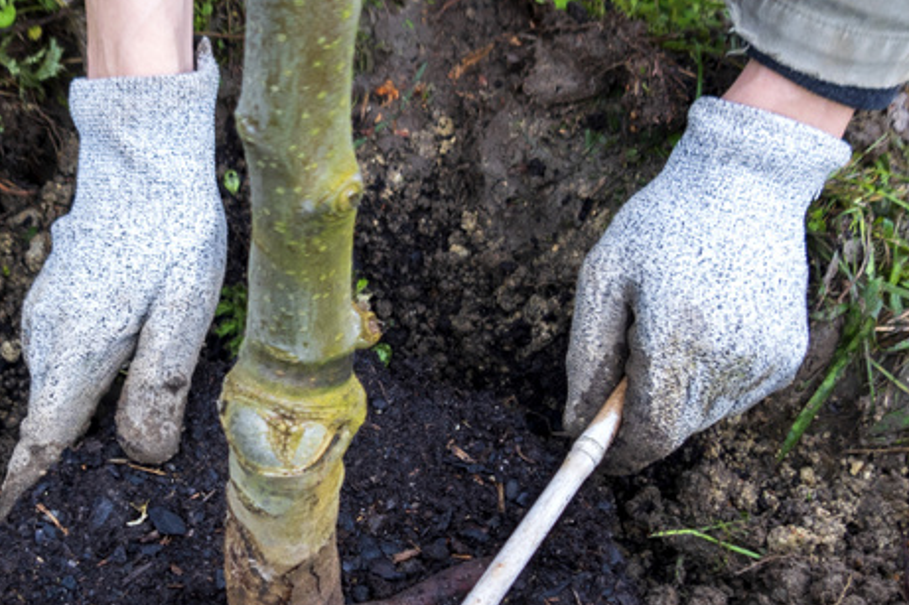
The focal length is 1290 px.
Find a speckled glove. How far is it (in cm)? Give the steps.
Location: (125, 270)
Opposite edges: (2, 513), (206, 44)
Size in the image = sqrt((206 - 2)^2 + (513 - 44)^2) = 511 px
Real size ≈ 20.2 cm
Distance = focal length * real size / size in the image = 1290 * 20.2 / 511 = 51.0 cm
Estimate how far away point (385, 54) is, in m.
0.578
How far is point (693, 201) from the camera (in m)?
0.499
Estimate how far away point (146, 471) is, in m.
0.490
